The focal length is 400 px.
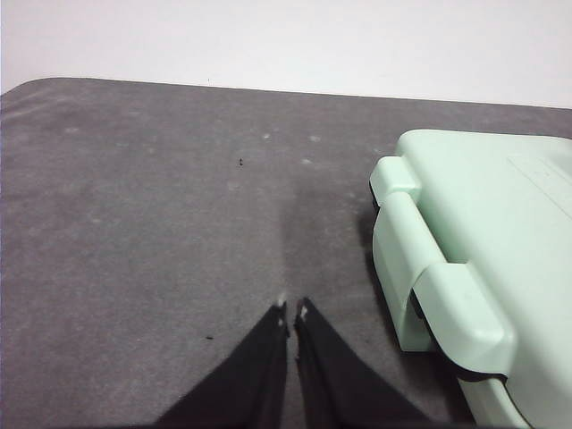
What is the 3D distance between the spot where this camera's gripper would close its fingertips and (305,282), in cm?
18.0

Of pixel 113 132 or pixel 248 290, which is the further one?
pixel 113 132

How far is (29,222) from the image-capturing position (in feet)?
1.097

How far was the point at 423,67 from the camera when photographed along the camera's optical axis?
678 millimetres

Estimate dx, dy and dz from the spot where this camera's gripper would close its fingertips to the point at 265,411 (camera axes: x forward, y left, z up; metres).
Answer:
(-0.039, 0.007, -0.011)

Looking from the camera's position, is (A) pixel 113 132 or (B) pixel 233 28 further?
(B) pixel 233 28

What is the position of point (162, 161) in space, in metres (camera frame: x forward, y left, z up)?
(0.440, 0.141, 0.058)

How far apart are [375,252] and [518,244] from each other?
106mm

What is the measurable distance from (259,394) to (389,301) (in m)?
0.208

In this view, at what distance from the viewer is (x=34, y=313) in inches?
10.16

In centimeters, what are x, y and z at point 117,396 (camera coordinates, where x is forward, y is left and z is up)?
(21.8, 9.4, -9.7)

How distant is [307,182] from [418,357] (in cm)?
22.3

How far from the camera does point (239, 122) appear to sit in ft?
1.814

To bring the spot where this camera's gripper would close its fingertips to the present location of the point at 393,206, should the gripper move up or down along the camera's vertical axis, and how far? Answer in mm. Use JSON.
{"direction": "up", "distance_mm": 36}

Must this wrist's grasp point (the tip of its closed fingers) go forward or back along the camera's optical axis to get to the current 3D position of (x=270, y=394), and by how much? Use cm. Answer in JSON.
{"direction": "back", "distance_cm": 3.6}

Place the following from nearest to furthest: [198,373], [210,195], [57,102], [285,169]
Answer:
1. [198,373]
2. [210,195]
3. [285,169]
4. [57,102]

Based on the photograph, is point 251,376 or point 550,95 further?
point 550,95

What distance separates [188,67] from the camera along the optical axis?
0.648 metres

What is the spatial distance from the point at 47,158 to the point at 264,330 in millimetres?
416

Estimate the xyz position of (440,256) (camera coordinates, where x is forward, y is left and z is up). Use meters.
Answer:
(0.222, -0.080, -0.022)

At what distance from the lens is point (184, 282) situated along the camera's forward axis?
0.956 feet

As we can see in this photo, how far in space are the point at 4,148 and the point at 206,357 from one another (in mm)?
355

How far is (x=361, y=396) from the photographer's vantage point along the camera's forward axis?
0.072 meters

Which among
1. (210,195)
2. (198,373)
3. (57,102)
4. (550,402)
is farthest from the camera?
(57,102)

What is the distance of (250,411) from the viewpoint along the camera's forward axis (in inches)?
2.74

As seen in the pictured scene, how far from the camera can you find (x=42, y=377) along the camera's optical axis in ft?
0.730

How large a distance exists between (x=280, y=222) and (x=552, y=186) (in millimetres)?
207
